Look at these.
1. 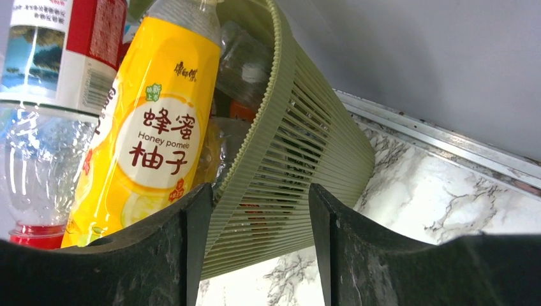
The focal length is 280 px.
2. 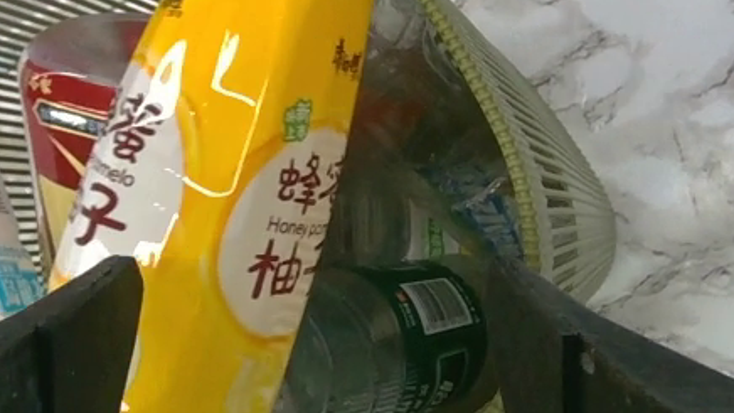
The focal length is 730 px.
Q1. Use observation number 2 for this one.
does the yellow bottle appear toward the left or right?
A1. left

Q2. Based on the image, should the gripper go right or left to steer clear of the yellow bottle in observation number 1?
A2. right

